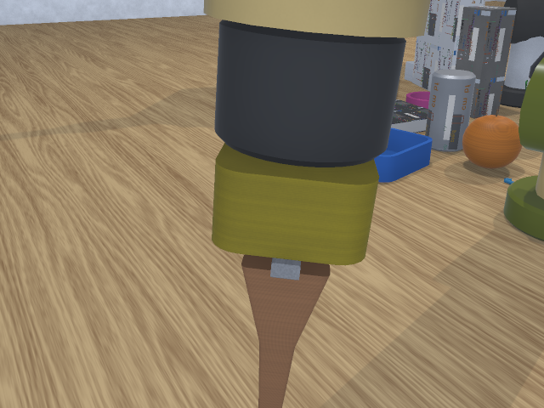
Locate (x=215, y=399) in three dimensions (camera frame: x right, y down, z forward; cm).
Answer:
(-4.0, 13.8, 38.1)

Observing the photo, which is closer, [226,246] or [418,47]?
[226,246]

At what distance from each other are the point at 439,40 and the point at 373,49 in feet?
3.735

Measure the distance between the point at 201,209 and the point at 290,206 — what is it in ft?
1.620

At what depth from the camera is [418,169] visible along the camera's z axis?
0.804 m

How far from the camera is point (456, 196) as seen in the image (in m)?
0.712

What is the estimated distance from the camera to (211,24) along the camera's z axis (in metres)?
2.691

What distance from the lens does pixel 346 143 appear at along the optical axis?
19.5 cm

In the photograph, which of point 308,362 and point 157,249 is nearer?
point 308,362

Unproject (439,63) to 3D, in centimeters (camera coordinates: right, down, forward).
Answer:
(38.0, -32.0, 123.5)

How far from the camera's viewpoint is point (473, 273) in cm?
53.7

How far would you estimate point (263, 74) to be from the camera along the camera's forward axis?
18.8 centimetres

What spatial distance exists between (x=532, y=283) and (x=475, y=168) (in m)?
0.321

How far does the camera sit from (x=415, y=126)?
97.5 cm

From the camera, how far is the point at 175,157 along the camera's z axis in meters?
0.854

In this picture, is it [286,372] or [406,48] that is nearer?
[286,372]

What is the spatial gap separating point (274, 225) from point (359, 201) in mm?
31
